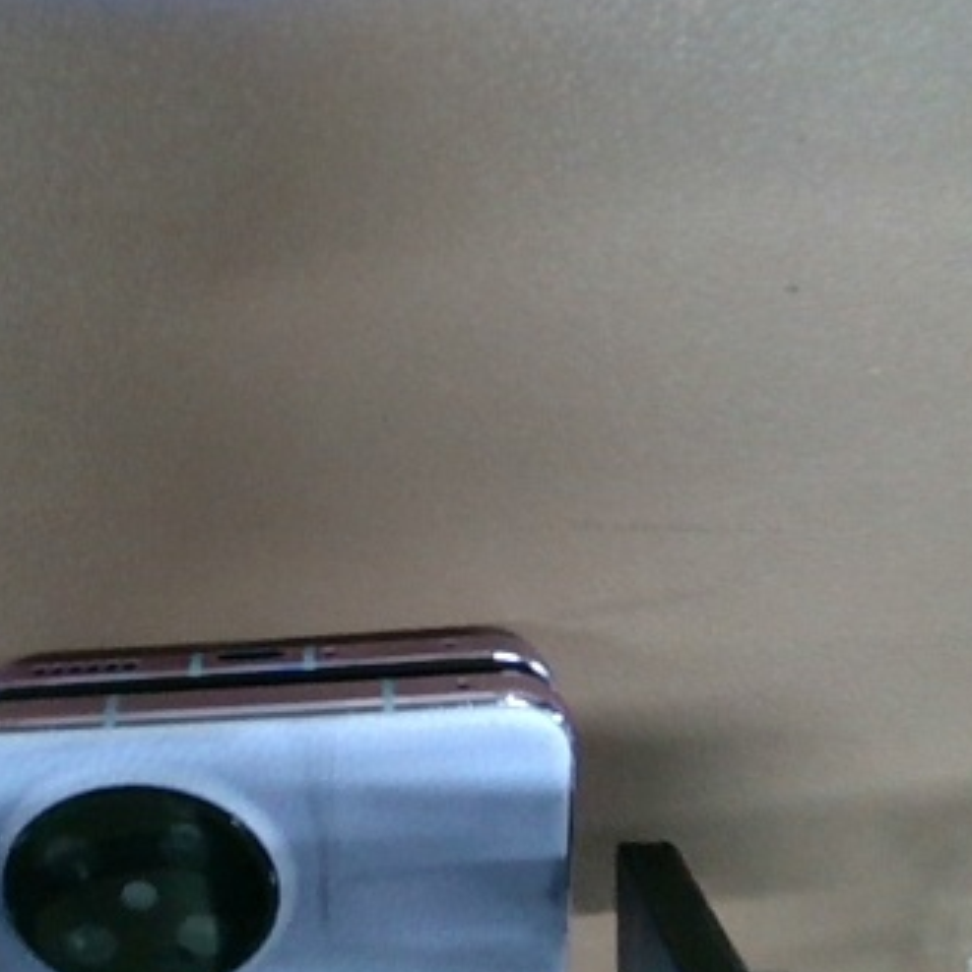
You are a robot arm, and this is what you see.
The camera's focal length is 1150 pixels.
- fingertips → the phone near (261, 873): 24mm
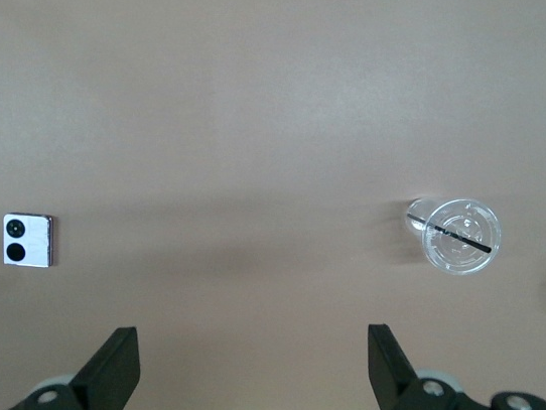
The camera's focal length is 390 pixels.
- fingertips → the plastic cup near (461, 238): 400mm
